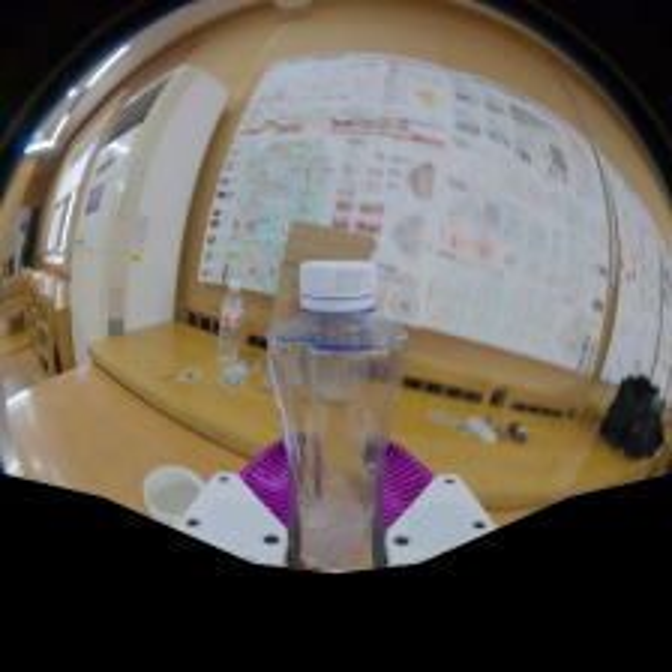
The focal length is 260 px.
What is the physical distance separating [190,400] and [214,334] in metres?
0.468

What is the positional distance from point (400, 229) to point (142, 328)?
0.963 metres

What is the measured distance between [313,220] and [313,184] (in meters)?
0.134

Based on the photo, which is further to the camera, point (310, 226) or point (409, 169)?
point (409, 169)

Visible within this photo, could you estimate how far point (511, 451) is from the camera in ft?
1.619

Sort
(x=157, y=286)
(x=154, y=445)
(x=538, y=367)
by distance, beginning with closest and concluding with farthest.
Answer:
1. (x=154, y=445)
2. (x=538, y=367)
3. (x=157, y=286)

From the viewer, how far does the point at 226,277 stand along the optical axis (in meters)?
0.908

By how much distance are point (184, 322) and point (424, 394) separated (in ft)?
3.245

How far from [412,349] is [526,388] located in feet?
1.549

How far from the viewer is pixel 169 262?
0.842m

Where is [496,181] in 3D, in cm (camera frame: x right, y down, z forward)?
(54.1, -51.9, 64.3)

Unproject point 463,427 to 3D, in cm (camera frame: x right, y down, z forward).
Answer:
(33.2, 24.1, 59.8)

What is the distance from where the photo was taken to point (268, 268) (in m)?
0.867

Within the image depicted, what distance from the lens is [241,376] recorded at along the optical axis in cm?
64.6

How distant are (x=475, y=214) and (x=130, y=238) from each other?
1129 millimetres

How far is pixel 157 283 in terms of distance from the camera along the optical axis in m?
0.809

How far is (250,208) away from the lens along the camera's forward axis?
83.9 centimetres

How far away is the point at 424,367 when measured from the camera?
80.8cm

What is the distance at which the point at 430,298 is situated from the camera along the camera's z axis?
770mm

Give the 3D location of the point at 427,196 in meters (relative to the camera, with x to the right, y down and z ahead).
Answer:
(0.288, -0.438, 0.712)

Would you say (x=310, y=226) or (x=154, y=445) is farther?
(x=310, y=226)

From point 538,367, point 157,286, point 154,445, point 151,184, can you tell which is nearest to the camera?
point 154,445

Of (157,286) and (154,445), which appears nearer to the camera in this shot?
(154,445)
